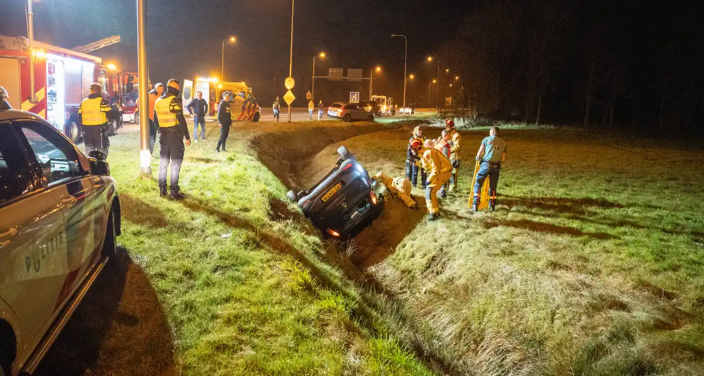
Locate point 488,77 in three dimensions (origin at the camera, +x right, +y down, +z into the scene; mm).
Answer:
(12107, -9786, 43031)

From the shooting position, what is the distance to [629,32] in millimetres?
43125

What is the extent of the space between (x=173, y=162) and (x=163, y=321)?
4349 mm

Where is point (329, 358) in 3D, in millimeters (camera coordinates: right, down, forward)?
(-175, 1334, 3799)

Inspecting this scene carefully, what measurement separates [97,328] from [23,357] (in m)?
1.28

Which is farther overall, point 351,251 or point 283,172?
point 283,172

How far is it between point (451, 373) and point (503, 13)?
42.2 meters

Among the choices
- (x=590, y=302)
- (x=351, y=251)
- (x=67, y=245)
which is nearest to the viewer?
(x=67, y=245)

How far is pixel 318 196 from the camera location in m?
8.59

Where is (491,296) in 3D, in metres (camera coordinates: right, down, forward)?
(1.81, 1.40, 6.31)

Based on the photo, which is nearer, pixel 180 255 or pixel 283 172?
pixel 180 255

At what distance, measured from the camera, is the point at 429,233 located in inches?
349

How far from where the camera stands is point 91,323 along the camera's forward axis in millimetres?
3990

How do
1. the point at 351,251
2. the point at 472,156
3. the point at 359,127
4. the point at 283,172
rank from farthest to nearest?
the point at 359,127 → the point at 472,156 → the point at 283,172 → the point at 351,251

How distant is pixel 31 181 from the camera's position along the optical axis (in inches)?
123

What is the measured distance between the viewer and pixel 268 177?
11969 millimetres

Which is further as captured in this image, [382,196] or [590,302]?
[382,196]

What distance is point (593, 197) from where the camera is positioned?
11109 mm

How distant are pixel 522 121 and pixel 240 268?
149 feet

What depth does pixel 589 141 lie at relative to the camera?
2872 cm

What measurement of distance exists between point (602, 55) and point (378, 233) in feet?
130

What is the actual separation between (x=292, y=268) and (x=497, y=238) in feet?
12.7

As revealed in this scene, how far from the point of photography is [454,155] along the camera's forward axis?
11.2 meters
